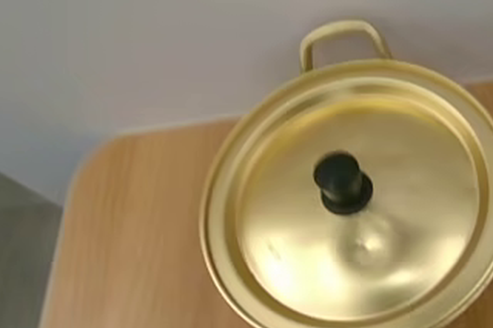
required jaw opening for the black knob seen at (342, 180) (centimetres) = 2.5
